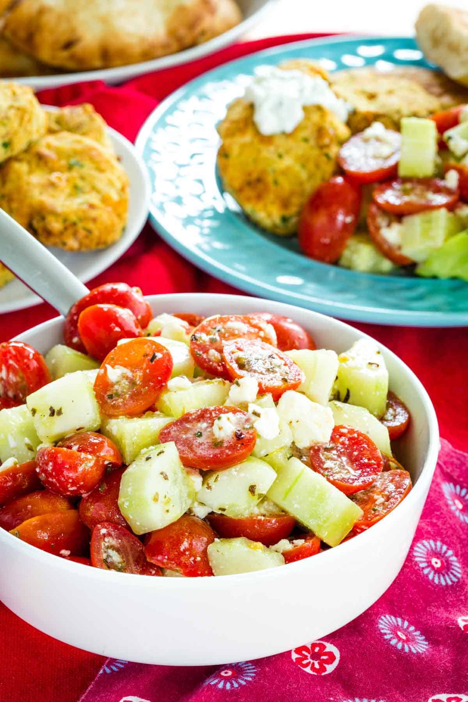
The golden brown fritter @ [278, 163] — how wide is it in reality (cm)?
Side to side, the width of the golden brown fritter @ [278, 163] is about 6.5 cm.
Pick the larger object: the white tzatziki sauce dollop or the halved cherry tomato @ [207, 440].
Of the white tzatziki sauce dollop and the halved cherry tomato @ [207, 440], the object with the longer maximum extent is the white tzatziki sauce dollop.
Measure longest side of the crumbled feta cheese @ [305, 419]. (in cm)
The longest visible dimension of the crumbled feta cheese @ [305, 419] is 1.9 cm.
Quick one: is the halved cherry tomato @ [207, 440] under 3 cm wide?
Yes.
